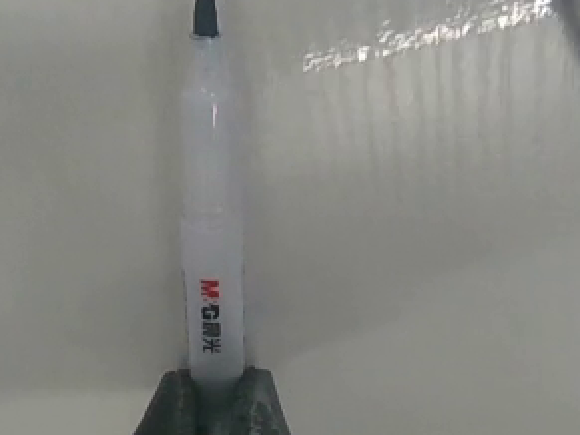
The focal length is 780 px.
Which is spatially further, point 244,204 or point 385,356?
point 385,356

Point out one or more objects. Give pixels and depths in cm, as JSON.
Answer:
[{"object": "thin white dark-tipped pen", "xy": [210, 198], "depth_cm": 11.7}]

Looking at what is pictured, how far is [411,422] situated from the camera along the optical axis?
0.166 metres

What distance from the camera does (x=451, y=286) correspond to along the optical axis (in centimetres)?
14.9

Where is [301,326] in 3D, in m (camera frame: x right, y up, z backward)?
(0.002, -0.021, -0.149)

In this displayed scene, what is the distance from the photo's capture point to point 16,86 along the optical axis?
0.388 feet

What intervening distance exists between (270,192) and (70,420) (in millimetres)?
64

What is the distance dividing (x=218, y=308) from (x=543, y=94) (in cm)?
6.4

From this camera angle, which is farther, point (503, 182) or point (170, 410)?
point (503, 182)

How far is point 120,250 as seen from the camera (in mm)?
135

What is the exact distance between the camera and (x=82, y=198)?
0.424ft

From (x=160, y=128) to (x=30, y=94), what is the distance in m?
0.021

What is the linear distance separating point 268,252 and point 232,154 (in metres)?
0.028

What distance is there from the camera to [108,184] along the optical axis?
0.422 feet

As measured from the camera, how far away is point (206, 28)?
0.364ft

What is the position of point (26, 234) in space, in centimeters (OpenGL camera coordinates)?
(-4.5, -0.3, -13.1)

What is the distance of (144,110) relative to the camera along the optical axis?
12.3 centimetres
